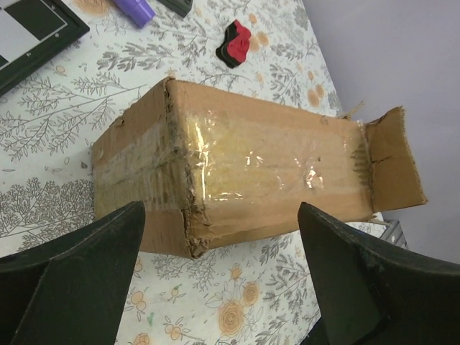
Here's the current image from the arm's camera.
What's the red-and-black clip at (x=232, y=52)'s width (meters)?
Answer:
approximately 0.040 m
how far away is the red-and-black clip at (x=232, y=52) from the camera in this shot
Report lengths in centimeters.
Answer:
approximately 42.5 cm
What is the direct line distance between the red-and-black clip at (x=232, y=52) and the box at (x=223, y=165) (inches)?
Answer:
approximately 12.6 in
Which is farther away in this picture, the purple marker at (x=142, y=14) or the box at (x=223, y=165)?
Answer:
the purple marker
